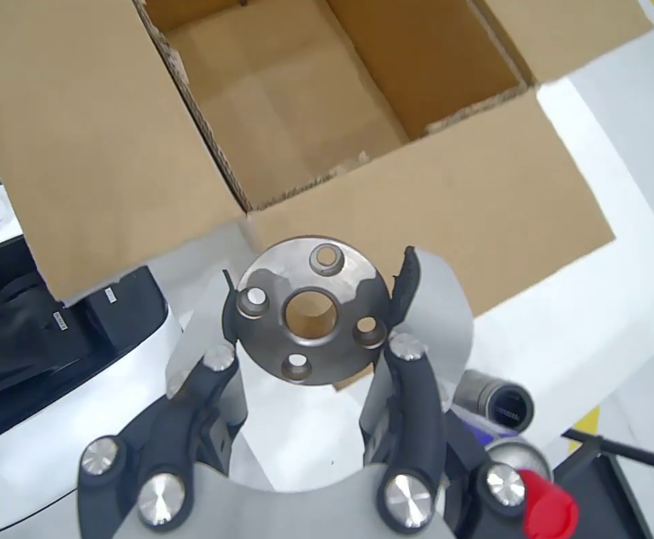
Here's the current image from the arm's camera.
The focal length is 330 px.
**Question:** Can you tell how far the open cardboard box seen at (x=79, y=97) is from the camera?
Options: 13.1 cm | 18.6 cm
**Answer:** 18.6 cm

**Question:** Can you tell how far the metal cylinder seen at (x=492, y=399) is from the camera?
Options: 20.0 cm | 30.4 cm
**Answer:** 30.4 cm

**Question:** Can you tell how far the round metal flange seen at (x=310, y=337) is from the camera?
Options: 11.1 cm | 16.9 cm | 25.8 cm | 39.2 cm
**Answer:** 11.1 cm

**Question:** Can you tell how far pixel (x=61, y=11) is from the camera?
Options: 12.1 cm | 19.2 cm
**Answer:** 19.2 cm

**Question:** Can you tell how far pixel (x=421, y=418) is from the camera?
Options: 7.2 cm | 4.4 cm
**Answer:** 7.2 cm

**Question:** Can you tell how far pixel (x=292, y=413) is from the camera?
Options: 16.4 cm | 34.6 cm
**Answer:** 34.6 cm

